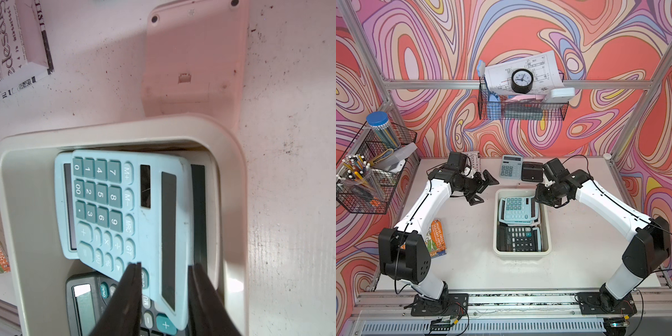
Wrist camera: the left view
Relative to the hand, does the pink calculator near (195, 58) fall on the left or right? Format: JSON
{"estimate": "right"}
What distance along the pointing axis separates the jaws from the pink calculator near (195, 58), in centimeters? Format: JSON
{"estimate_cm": 18}
